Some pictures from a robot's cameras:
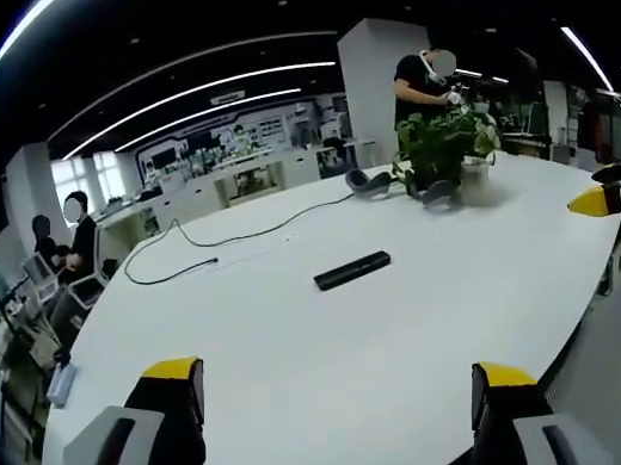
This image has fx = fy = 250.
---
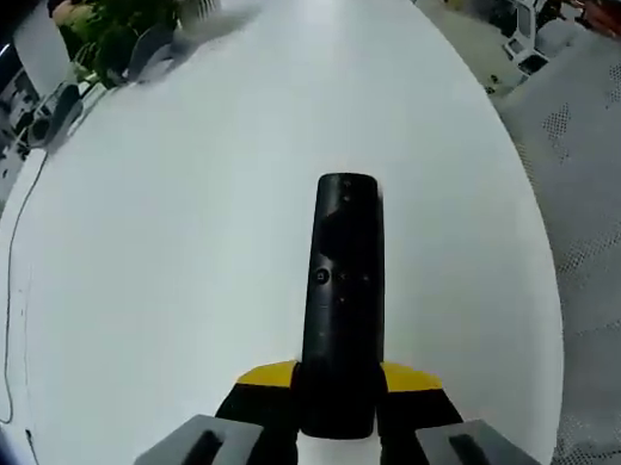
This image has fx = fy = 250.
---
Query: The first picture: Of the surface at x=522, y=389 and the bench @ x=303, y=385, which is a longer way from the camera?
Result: bench @ x=303, y=385
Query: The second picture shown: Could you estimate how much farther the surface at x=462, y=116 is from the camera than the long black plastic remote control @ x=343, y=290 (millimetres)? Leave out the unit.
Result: 79
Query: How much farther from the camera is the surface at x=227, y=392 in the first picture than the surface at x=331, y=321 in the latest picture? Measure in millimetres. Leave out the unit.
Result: 159
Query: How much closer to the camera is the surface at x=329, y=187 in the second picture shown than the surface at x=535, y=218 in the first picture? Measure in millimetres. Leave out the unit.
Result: 314
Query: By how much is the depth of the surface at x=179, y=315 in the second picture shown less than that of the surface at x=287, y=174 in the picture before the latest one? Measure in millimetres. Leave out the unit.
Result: 2600
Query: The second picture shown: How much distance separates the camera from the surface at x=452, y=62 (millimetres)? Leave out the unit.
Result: 245
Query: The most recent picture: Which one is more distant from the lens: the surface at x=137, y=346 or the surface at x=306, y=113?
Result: surface at x=306, y=113
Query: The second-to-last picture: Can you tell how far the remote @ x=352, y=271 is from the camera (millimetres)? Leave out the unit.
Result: 454
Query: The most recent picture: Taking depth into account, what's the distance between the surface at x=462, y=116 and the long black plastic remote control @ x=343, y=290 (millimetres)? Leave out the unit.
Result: 209
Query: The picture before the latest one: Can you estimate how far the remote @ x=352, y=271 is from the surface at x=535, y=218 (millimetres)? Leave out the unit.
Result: 508
